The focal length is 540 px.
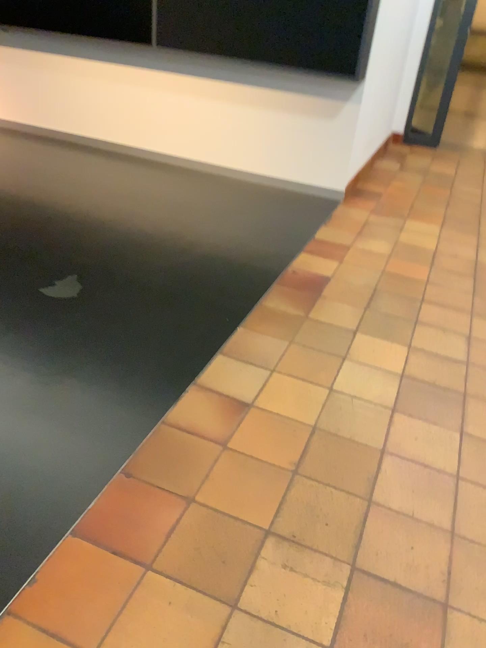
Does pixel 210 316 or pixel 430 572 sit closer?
pixel 430 572

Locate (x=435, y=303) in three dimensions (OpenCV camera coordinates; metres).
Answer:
(1.02, -0.07, 2.84)

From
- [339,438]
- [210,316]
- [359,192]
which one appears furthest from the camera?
[359,192]

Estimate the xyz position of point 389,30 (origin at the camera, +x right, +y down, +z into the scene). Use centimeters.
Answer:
(108, -210, 393)

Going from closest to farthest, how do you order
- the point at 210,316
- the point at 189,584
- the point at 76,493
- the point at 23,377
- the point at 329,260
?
the point at 189,584, the point at 76,493, the point at 23,377, the point at 210,316, the point at 329,260

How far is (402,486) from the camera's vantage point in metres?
1.74

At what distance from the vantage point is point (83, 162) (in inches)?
179

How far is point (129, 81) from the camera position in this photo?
14.6ft

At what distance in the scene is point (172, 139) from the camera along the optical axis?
4.53 m

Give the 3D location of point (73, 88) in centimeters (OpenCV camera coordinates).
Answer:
(-148, -200, 470)

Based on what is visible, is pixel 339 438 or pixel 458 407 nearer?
pixel 339 438

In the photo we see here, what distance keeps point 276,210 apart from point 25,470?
2645mm

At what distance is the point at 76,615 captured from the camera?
1.30m

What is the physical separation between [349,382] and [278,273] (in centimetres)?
96

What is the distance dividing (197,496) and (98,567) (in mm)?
349

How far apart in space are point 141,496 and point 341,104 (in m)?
3.22

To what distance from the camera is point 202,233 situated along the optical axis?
3381 mm

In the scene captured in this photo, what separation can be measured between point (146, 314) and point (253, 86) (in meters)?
2.34

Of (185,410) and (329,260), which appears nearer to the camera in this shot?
(185,410)

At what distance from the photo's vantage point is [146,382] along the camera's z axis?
2.09m

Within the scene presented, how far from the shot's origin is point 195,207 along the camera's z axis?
3760mm

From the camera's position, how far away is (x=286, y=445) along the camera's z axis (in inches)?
73.2

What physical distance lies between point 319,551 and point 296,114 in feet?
11.0
